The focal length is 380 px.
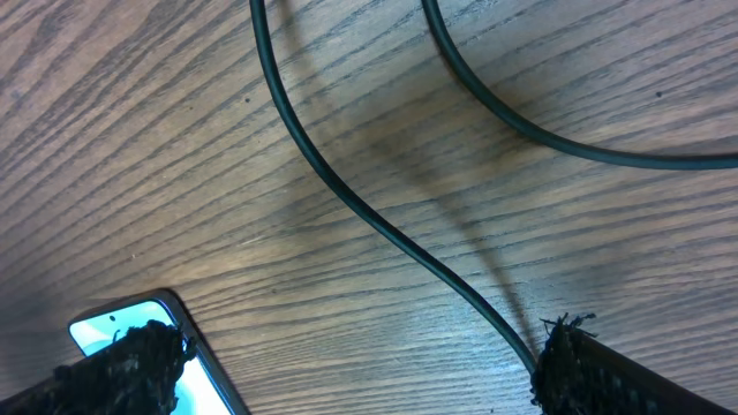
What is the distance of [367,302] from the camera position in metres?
0.169

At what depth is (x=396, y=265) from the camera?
0.160 meters

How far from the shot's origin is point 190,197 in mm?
168

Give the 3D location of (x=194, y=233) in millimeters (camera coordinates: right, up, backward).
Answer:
(-80, -13, -175)

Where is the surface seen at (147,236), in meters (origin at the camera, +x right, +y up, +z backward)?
(-0.106, -0.015, -0.181)

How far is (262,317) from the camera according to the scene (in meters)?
0.184

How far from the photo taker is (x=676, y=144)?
0.124 meters

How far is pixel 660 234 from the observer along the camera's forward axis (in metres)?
0.134

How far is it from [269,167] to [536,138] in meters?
0.103

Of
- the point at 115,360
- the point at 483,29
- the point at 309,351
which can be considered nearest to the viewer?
the point at 115,360

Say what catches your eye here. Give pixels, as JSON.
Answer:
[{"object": "cable", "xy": [347, 196]}, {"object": "phone", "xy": [121, 326]}]

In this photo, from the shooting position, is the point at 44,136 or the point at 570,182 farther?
the point at 44,136

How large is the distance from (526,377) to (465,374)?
0.087 feet

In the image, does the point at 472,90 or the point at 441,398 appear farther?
the point at 441,398

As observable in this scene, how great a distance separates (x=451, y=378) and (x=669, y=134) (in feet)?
0.431

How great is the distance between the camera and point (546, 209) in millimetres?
139

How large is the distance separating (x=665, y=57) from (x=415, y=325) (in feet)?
0.440

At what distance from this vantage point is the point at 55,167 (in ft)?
0.583
